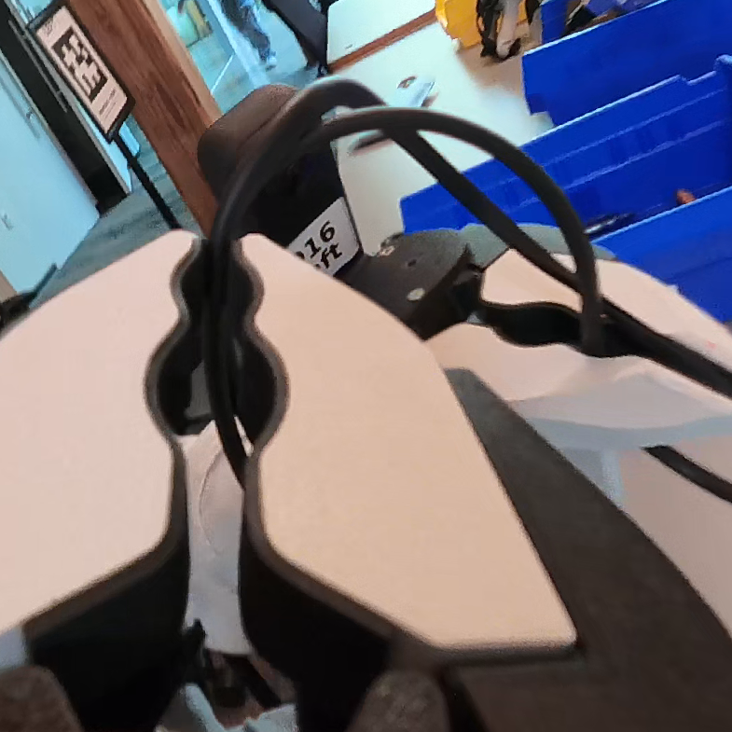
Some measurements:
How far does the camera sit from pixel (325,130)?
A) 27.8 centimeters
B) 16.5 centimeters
B) 16.5 centimeters
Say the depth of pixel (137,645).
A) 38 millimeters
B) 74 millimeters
B) 74 millimeters
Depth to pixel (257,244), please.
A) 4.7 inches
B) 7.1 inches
A) 4.7 inches
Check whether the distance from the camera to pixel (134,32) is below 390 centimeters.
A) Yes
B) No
A) Yes
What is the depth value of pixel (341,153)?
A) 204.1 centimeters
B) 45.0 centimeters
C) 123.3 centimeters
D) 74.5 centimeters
C) 123.3 centimeters
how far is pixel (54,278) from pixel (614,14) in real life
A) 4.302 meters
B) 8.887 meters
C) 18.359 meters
A) 4.302 meters
